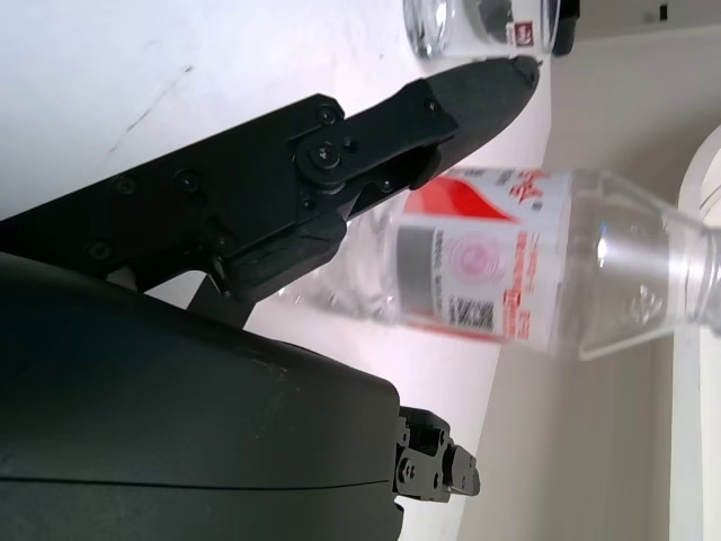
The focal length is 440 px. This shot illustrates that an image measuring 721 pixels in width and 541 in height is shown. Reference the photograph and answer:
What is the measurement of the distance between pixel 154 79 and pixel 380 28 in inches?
6.08

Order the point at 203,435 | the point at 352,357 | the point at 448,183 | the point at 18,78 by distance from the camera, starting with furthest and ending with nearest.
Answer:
the point at 352,357 > the point at 448,183 > the point at 18,78 > the point at 203,435

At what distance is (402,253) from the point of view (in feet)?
0.48

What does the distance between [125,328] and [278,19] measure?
6.55 inches

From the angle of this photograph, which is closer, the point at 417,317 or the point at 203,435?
the point at 203,435

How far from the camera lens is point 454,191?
0.14 meters

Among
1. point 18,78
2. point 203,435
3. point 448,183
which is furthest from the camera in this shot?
point 448,183

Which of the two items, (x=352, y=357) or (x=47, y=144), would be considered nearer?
(x=47, y=144)

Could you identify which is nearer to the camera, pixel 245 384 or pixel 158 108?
pixel 245 384

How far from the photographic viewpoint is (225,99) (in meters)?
0.16

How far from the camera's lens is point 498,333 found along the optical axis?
147 millimetres

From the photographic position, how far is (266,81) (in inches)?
6.94

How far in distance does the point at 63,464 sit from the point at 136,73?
0.397 feet

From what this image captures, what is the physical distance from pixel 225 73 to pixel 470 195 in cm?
9.8

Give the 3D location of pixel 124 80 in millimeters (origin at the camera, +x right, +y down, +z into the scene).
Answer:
(-71, -55, 127)

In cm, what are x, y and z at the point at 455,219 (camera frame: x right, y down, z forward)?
(2.7, -1.6, 13.9)

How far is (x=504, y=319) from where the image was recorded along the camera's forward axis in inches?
5.54

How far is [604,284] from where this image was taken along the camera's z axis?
0.13 metres

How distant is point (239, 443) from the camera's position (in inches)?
2.46

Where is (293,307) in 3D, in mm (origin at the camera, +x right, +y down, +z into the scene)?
(-37, 17, 214)

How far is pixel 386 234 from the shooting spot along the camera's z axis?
0.491ft

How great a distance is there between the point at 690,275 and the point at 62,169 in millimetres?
179

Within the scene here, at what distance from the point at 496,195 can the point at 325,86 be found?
11.5cm
